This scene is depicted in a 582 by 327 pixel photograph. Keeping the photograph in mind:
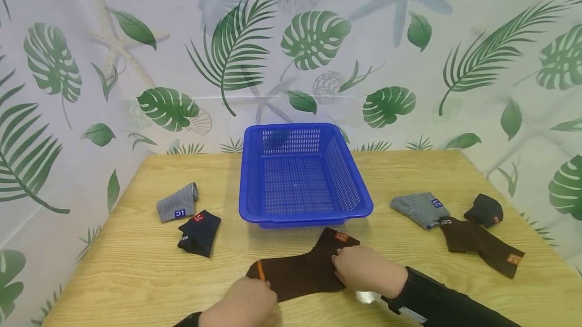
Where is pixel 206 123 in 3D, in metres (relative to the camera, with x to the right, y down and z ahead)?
(-0.217, -0.123, 0.669)

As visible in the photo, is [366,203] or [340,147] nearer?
[366,203]

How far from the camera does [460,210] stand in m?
0.57

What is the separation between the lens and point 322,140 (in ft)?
2.31

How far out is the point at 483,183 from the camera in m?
0.65

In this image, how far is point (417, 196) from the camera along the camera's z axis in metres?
0.59

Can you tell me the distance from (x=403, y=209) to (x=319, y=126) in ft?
1.07

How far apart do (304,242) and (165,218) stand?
326 millimetres

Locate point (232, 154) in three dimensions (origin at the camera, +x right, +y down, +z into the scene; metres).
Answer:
(-0.160, -0.029, 0.741)

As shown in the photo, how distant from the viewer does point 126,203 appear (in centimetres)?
59.3

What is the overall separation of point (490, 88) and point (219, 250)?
80.0 centimetres

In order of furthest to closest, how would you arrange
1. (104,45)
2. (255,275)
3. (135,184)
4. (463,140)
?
1. (463,140)
2. (135,184)
3. (104,45)
4. (255,275)

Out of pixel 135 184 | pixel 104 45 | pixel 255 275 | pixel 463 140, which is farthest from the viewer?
pixel 463 140

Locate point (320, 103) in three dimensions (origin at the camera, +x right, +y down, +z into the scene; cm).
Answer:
(10.3, -18.1, 64.4)

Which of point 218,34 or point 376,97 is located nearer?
point 218,34

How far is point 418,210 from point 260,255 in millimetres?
377

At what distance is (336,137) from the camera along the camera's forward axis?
64.8 centimetres

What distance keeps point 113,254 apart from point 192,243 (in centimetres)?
17.7

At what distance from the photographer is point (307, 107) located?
653 mm

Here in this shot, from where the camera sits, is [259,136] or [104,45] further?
[259,136]

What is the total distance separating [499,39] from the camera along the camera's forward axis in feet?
1.70

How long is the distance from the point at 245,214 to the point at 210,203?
0.18m

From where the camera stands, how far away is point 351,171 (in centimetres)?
54.8
